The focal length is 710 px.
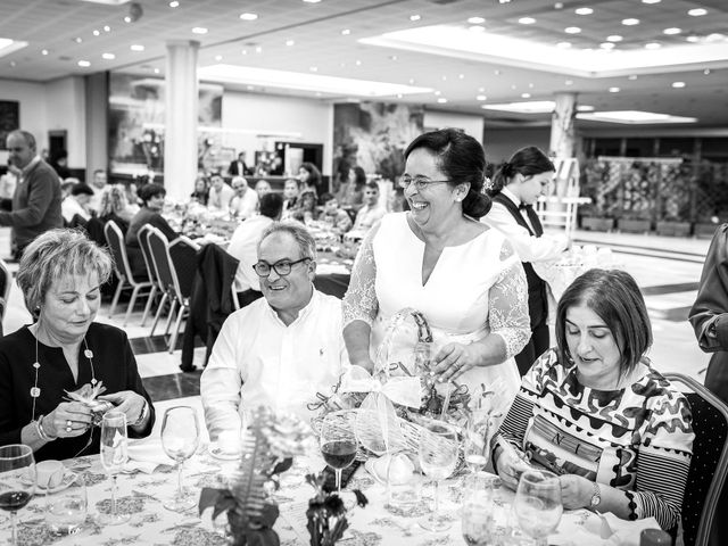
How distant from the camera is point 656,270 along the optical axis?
42.2 feet

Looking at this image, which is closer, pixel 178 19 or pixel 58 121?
pixel 178 19

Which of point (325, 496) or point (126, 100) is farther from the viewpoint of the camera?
point (126, 100)

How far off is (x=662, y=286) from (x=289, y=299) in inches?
387

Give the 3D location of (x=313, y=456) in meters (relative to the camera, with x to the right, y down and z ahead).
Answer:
(-0.14, 0.51, 1.97)

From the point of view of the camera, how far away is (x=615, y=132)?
2959 cm

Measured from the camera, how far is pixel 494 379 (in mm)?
2584

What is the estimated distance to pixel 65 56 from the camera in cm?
1545

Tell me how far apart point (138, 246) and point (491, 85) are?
41.3 feet

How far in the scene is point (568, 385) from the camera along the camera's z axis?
2037mm

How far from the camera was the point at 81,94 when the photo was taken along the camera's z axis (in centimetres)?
1914

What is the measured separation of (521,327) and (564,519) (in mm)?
937

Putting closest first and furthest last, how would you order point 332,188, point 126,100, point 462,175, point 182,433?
point 182,433 < point 462,175 < point 126,100 < point 332,188

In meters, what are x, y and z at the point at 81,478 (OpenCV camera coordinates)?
(-0.67, 0.49, 1.68)

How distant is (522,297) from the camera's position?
2.54 meters

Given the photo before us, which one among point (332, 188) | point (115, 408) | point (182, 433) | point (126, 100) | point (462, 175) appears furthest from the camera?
point (332, 188)

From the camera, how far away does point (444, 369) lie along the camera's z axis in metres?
2.22

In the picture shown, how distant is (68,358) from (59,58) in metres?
15.6

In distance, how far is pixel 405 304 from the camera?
2.51 meters

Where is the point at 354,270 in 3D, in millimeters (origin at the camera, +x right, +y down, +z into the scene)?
(-37, -11, 2729)

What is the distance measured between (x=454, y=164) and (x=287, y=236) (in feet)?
2.09

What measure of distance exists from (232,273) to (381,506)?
13.5 ft

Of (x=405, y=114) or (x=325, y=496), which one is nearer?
(x=325, y=496)
